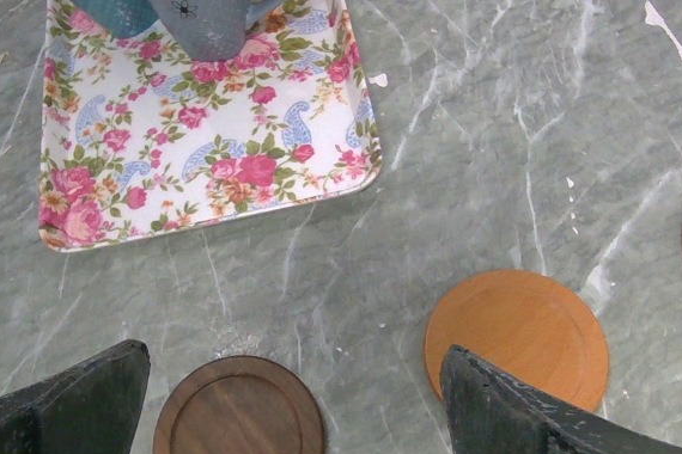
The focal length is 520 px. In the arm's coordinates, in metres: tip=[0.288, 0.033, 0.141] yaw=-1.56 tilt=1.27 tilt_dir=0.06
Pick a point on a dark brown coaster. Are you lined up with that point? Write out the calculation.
Dark brown coaster: pixel (237, 451)
Where the gripper would land if it went straight down: (338, 416)
Error right in the image ≈ -0.051 m
Error up in the image ≈ -0.017 m
Image right, in the arm's axes = (cos(yaw), sin(yaw)) = (cos(-1.56), sin(-1.56)) = (0.011, -1.000)
Image up, in the arm's axes = (-sin(yaw), cos(yaw)) = (1.000, 0.011)
Move = error right · image right + error up · image up = -0.051 · (0.011, -1.000) + (-0.017) · (1.000, 0.011) = (-0.018, 0.051) m
New position = tip + move = (0.288, 0.033) + (-0.018, 0.051) = (0.270, 0.084) m
Length of the move = √((-0.018)² + 0.051²) = 0.054 m
Lined up (within 0.02 m)? 0.054 ≥ 0.02, so no
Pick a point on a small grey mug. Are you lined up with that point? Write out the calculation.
Small grey mug: pixel (209, 24)
Where the gripper would land if it went straight down: (338, 416)
Error right in the image ≈ -0.073 m
Error up in the image ≈ 0.236 m
Image right, in the arm's axes = (cos(yaw), sin(yaw)) = (cos(-1.56), sin(-1.56)) = (0.011, -1.000)
Image up, in the arm's axes = (-sin(yaw), cos(yaw)) = (1.000, 0.011)
Move = error right · image right + error up · image up = -0.073 · (0.011, -1.000) + 0.236 · (1.000, 0.011) = (0.235, 0.076) m
New position = tip + move = (0.288, 0.033) + (0.235, 0.076) = (0.523, 0.109) m
Length of the move = √(0.235² + 0.076²) = 0.247 m
Lined up (within 0.02 m)? 0.247 ≥ 0.02, so no
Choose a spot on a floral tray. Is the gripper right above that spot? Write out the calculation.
Floral tray: pixel (188, 143)
Where the gripper would land if it went straight down: (338, 416)
Error right in the image ≈ -0.095 m
Error up in the image ≈ 0.174 m
Image right, in the arm's axes = (cos(yaw), sin(yaw)) = (cos(-1.56), sin(-1.56)) = (0.011, -1.000)
Image up, in the arm's axes = (-sin(yaw), cos(yaw)) = (1.000, 0.011)
Move = error right · image right + error up · image up = -0.095 · (0.011, -1.000) + 0.174 · (1.000, 0.011) = (0.173, 0.097) m
New position = tip + move = (0.288, 0.033) + (0.173, 0.097) = (0.461, 0.130) m
Length of the move = √(0.173² + 0.097²) = 0.198 m
Lined up (within 0.02 m)? 0.198 ≥ 0.02, so no
